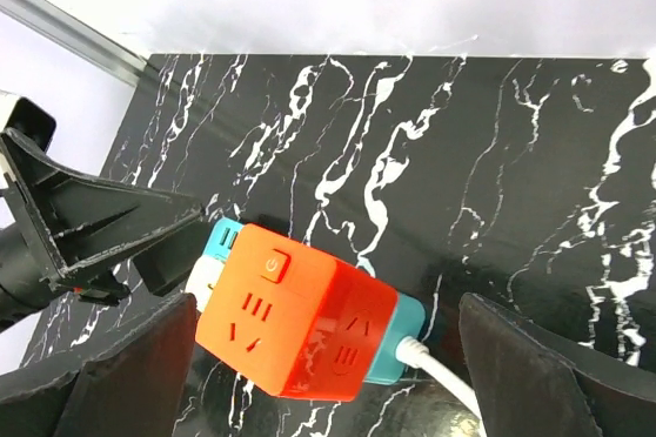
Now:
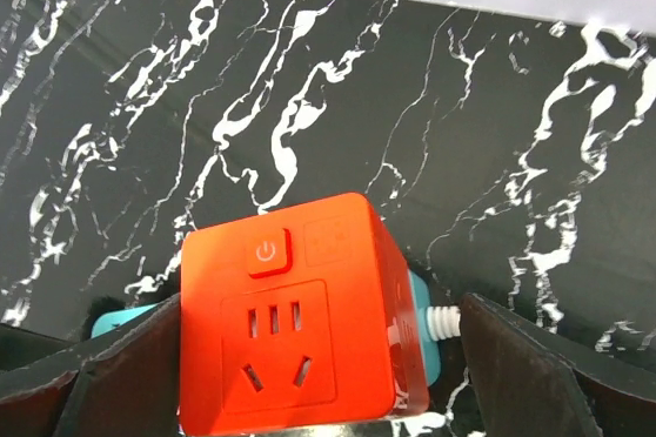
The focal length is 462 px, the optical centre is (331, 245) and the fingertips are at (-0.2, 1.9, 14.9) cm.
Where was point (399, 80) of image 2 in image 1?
[471, 131]
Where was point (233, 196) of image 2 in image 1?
[335, 246]
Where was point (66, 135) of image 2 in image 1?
[200, 204]
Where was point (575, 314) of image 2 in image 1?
out of view
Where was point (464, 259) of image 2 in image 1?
[544, 290]
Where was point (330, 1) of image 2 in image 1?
[406, 67]
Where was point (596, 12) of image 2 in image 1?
out of view
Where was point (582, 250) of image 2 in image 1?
out of view
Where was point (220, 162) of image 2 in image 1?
[323, 217]
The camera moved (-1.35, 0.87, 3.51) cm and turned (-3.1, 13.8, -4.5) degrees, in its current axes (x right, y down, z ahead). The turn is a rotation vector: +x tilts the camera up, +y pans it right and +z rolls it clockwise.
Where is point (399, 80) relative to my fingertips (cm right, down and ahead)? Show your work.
In image 1: (471, 131)
Lens distortion: small
Corrected for the turn = (471, 131) rotated by (3.1, -13.8, 4.5) degrees = (366, 116)
Parallax in y = 116 − 80 = 36 px
Pixels from centre = 116 − 245 = -129 px
Depth = (focal length × move down − pixels from centre × move ahead) ÷ parallax = (462 × 0.87 − (-129) × 3.51) ÷ 36 = (401.94 − (-452.79)) ÷ 36 = 854.73 ÷ 36 = 23.7 cm
Right of the camera = (x − centre x) × depth ÷ focal length = (399 − 331) × 23.7 ÷ 462 = 3.5 cm
Down from the camera = (y − centre y) × depth ÷ focal length = (80 − 245) × 23.7 ÷ 462 = -8.5 cm
From the fingertips = (right, down, depth) − fingertips = (3.5, -8.5, 23.7) − (-0.2, 1.9, 14.9) = (3.7, -10.4, 8.8) cm
If I closed now, would that point be between the fingertips? no
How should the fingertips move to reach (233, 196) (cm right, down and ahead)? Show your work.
In image 1: (335, 246)
Lens distortion: small
Corrected for the turn = (335, 246) rotated by (3.1, -13.8, 4.5) degrees = (223, 216)
Parallax in y = 216 − 196 = 20 px
Pixels from centre = 216 − 245 = -29 px
Depth = (focal length × move down − pixels from centre × move ahead) ÷ parallax = (462 × 0.87 − (-29) × 3.51) ÷ 20 = (401.94 − (-101.79)) ÷ 20 = 503.73 ÷ 20 = 25.2 cm
Right of the camera = (x − centre x) × depth ÷ focal length = (233 − 331) × 25.2 ÷ 462 = -5.3 cm
Down from the camera = (y − centre y) × depth ÷ focal length = (196 − 245) × 25.2 ÷ 462 = -2.7 cm
From the fingertips = (right, down, depth) − fingertips = (-5.3, -2.7, 25.2) − (-0.2, 1.9, 14.9) = (-5.1, -4.6, 10.3) cm
If I closed now, would that point be between the fingertips? no
